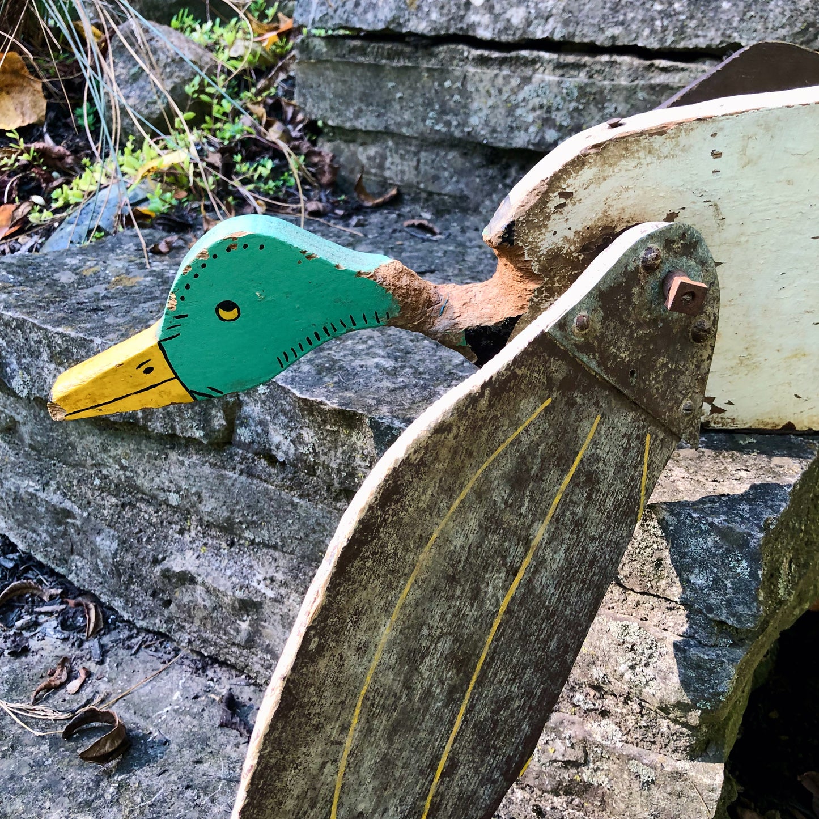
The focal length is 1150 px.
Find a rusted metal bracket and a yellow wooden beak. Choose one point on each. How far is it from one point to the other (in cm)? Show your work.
Rusted metal bracket: at (653, 324), depth ≈ 32.6 cm
Yellow wooden beak: at (119, 381), depth ≈ 37.9 cm
Offset in the image plane ≈ 16.5 cm
Depth offset = 37.9 − 32.6 = 5.3 cm
Straight-line distance = √(offset in the image plane² + depth offset²) = √(16.5² + 5.3²) = 17.3 cm
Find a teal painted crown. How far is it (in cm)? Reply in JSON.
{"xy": [264, 303], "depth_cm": 36.4}
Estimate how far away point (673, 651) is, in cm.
41.3
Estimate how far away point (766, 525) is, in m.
0.398
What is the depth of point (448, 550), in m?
0.313
